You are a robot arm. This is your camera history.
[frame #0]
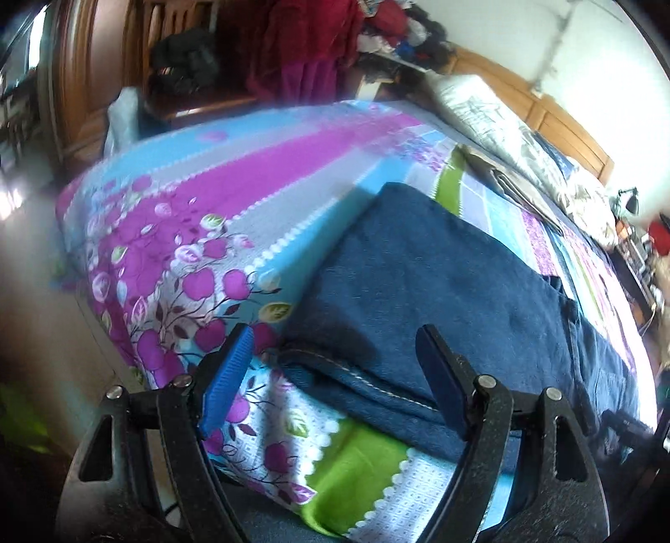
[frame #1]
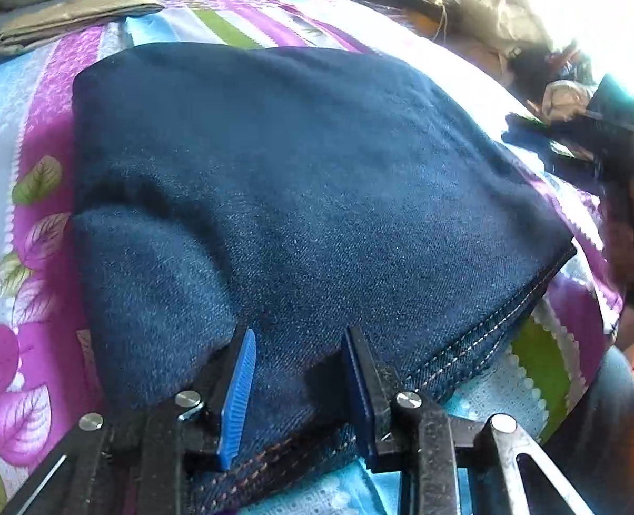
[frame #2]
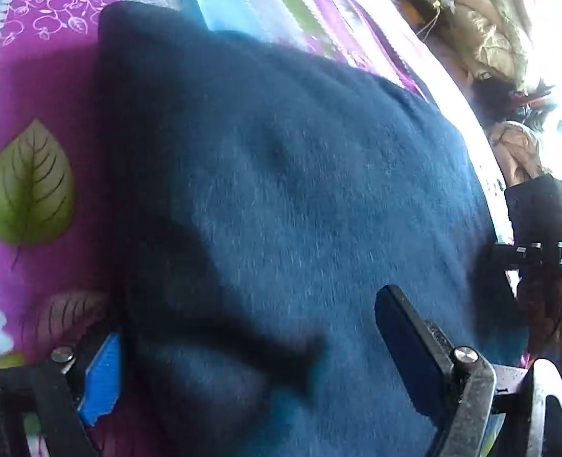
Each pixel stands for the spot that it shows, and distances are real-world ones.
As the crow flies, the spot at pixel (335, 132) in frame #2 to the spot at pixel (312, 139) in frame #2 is 1.8cm.
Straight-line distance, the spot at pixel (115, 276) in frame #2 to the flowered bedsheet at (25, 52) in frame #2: 11.4cm.
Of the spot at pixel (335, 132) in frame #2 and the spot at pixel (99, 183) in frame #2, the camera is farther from the spot at pixel (335, 132) in frame #2.
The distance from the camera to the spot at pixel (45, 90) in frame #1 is 20.7cm.
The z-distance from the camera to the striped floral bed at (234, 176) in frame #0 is 21.1cm.
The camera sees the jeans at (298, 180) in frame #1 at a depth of 16.1cm.
